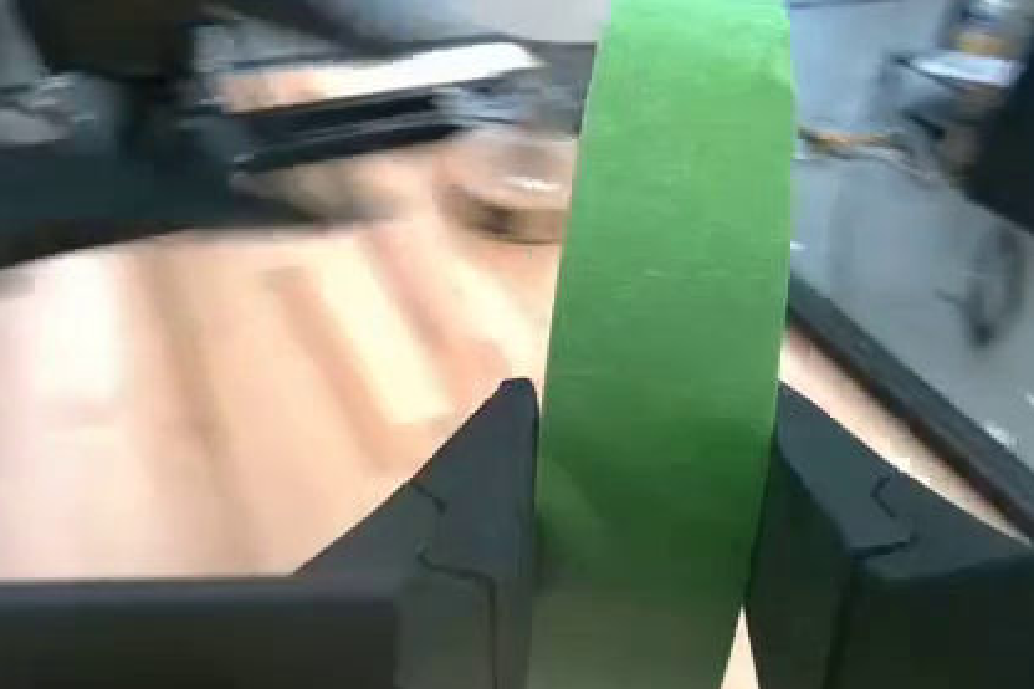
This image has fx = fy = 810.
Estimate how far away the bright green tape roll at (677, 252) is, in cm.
8.6
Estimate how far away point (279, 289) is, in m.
0.57
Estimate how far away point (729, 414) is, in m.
0.08
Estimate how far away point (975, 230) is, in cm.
239.1
